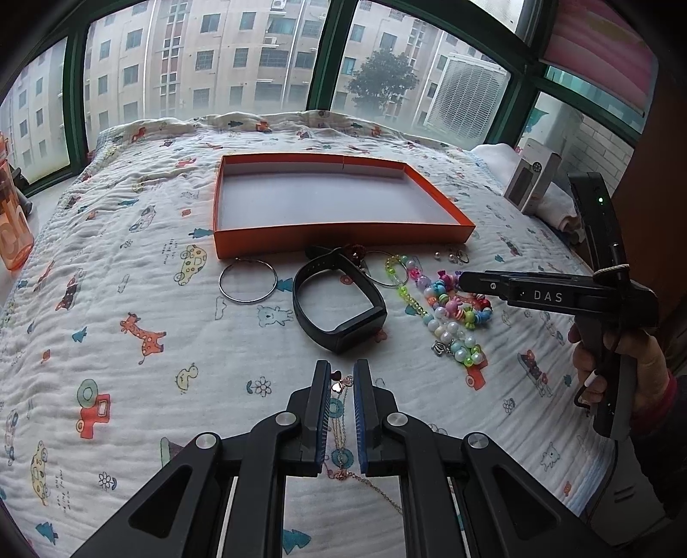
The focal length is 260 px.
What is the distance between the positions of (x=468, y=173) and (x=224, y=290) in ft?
2.085

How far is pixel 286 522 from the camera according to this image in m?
0.100

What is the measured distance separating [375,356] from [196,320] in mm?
133

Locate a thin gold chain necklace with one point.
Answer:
(339, 429)

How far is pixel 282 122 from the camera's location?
0.468m

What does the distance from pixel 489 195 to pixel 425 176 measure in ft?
0.576

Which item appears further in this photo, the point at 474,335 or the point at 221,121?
the point at 221,121

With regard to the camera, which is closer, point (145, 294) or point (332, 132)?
point (145, 294)

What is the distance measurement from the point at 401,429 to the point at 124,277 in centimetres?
24.8

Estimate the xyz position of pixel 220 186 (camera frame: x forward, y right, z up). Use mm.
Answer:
(275, -150, 137)

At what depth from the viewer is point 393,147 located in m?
0.545

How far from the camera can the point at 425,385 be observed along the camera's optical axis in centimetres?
17.6

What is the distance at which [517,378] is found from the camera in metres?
0.192

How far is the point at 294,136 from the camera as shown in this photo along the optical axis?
1.511 feet

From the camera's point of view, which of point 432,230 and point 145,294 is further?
point 432,230

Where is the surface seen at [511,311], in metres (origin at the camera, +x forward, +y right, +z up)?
(0.252, 0.186, -0.015)

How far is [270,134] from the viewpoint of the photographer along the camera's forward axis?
1.484 ft

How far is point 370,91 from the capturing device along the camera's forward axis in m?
0.507
